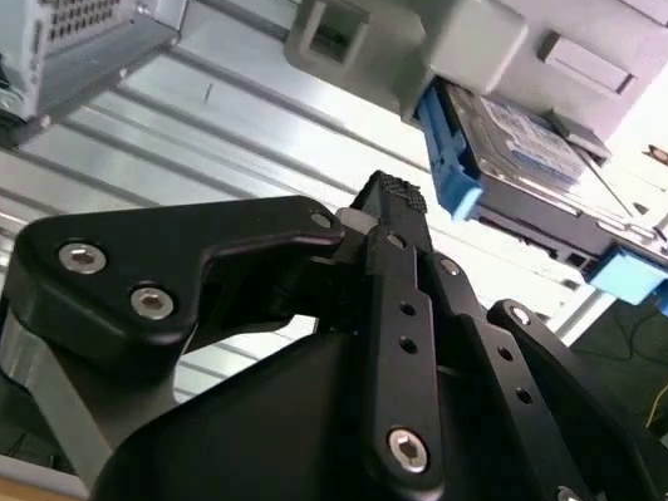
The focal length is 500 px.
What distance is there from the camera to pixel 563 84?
30.0cm

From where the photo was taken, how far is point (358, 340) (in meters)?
0.087

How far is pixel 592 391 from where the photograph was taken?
99 mm

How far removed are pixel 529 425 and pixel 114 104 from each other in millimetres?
343

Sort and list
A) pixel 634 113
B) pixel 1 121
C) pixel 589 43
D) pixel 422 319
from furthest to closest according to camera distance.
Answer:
pixel 634 113 → pixel 589 43 → pixel 1 121 → pixel 422 319

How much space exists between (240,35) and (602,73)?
0.731ft

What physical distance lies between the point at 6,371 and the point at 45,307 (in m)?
0.018

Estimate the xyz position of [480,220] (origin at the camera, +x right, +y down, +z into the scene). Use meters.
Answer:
(0.058, -0.012, 0.194)

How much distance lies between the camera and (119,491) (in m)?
0.054

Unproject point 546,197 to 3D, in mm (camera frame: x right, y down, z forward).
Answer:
(82, -20, 187)

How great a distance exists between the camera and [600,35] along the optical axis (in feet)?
0.925

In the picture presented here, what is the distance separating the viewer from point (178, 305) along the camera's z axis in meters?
0.074

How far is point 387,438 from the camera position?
2.54 inches

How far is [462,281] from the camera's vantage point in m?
0.122

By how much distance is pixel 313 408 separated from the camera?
7.3 centimetres

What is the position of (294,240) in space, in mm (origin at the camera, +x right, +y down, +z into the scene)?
(-8, -2, 101)

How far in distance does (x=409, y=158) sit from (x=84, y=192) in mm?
245

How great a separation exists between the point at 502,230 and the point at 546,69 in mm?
157

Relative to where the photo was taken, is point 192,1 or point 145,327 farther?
point 192,1

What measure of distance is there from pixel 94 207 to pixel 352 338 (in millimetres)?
356

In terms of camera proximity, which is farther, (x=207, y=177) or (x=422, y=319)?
(x=207, y=177)

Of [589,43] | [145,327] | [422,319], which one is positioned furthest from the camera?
[589,43]

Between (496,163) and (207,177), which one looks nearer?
(496,163)
